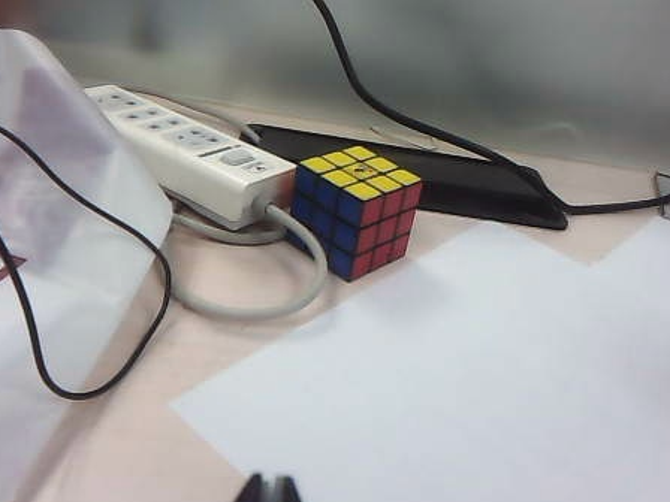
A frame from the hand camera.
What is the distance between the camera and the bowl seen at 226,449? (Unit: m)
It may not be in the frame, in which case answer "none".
none
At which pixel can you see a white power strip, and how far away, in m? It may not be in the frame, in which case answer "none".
183,147, 0.436 m
